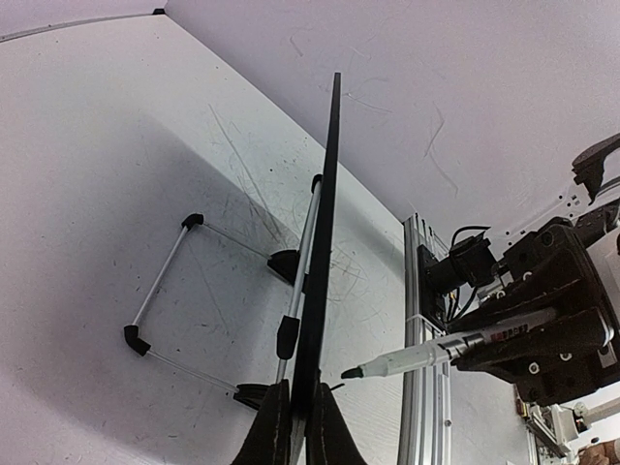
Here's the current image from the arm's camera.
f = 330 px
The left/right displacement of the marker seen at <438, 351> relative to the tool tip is 5 cm to the right.
